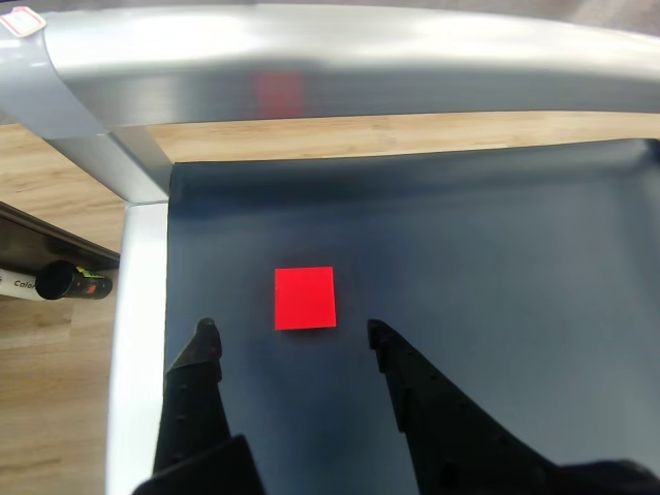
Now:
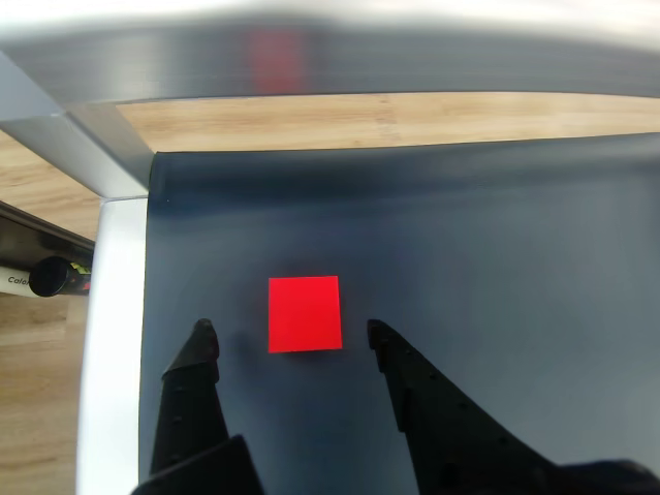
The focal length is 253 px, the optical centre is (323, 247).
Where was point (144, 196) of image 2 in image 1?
[164, 201]
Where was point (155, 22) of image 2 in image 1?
[189, 66]
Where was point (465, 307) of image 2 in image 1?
[446, 296]
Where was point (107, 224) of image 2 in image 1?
[133, 227]
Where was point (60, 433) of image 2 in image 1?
[64, 435]
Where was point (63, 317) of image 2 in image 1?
[67, 320]
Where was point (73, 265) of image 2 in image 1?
[79, 268]
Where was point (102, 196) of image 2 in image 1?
[128, 201]
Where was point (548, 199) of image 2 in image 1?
[522, 201]
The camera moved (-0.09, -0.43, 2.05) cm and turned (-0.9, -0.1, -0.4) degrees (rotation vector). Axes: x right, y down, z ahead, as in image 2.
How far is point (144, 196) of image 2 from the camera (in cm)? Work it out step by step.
Match in image 1: (164, 201)
Lens distortion: small
With the camera's turn undone = (164, 201) rotated by (0.9, 0.1, 0.4) degrees = (164, 196)
Shift in x = 164 - 144 = 20 px
Pixels from centre = 164 - 323 = -159 px
Depth = (focal length · move right - pixels from centre · move ahead) / shift = (253 · (-0.09) - (-159) · 2.05) / 20 = (-22.77 - (-325.95)) / 20 = 303.18 / 20 = 15.2 cm
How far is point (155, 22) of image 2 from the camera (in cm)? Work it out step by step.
Match in image 1: (189, 66)
Lens distortion: small
With the camera's turn undone = (189, 66) rotated by (0.9, 0.1, 0.4) degrees = (189, 59)
Shift in y = 59 - 22 = 37 px
Pixels from centre = 59 - 247 = -188 px
Depth = (focal length · move down - pixels from centre · move ahead) / shift = (253 · (-0.43) - (-188) · 2.05) / 37 = (-108.79 - (-385.4)) / 37 = 276.61 / 37 = 7.5 cm
